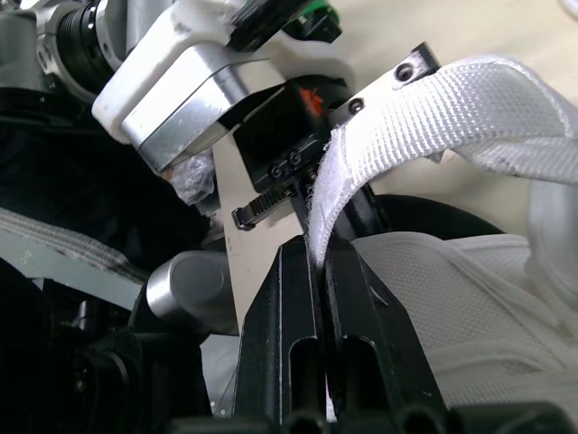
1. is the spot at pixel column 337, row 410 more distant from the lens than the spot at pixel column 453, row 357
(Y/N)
N.
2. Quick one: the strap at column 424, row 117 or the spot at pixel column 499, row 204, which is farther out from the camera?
The spot at pixel column 499, row 204.
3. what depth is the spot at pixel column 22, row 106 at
21.3 centimetres.
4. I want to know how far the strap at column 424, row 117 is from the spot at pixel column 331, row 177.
2.3 centimetres.
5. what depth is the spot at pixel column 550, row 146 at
6.9 centimetres.
